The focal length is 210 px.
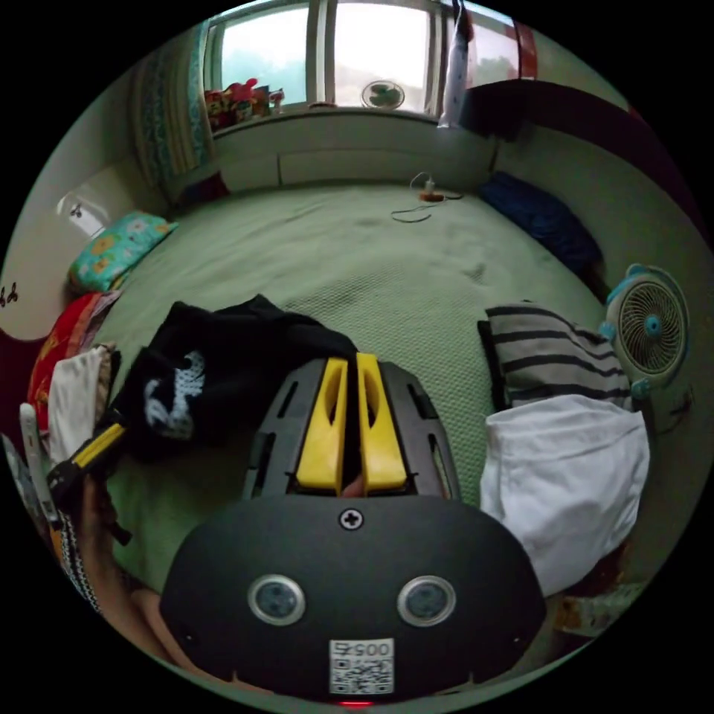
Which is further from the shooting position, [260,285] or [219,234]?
[219,234]

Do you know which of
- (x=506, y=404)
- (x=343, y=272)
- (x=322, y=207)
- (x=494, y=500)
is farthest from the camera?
(x=322, y=207)

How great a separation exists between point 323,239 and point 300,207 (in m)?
0.367

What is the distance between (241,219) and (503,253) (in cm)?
99.2

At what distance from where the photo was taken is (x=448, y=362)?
0.968ft

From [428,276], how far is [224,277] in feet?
1.570

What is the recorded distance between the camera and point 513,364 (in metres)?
0.206

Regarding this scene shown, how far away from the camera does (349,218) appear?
615 millimetres

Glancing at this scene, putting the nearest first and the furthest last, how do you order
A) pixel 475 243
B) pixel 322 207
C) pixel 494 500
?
pixel 494 500 → pixel 475 243 → pixel 322 207

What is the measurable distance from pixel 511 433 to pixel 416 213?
2.619 ft

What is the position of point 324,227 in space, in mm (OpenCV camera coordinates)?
(-109, -419, 567)

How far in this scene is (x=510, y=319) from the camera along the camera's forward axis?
0.226 metres

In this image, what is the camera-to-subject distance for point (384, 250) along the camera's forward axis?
477 millimetres

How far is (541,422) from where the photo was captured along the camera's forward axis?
0.151 meters

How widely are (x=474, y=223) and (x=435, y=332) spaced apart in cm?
68.5

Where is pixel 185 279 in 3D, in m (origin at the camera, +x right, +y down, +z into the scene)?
(-0.481, -0.231, 0.432)

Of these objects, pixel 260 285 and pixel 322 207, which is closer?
pixel 260 285

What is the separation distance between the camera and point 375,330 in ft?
1.081

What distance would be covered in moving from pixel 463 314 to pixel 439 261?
0.188 m

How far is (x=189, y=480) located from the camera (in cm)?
20.2

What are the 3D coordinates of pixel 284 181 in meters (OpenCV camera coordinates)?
(-0.477, -1.147, 0.982)

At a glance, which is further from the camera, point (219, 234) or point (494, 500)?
point (219, 234)

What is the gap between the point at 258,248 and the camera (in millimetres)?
497
